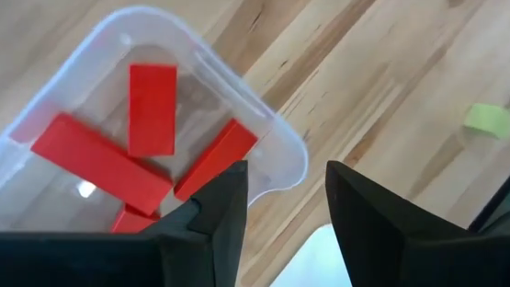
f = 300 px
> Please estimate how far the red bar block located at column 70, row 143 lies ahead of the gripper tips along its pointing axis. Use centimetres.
Something like 8 centimeters.
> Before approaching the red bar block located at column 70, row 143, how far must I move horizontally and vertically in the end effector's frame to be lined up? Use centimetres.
The sideways and vertical offset from the gripper's axis to the red bar block located at column 70, row 143 is 14 centimeters left and 2 centimeters down.
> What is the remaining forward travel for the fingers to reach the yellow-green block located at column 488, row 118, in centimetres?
Around 20 centimeters forward.
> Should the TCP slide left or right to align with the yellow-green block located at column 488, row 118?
Right!
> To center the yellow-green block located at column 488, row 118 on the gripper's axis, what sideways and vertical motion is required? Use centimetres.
Move the gripper 23 centimeters right and 5 centimeters down.
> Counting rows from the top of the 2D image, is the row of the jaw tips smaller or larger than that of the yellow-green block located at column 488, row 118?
The row number is larger for the jaw tips.
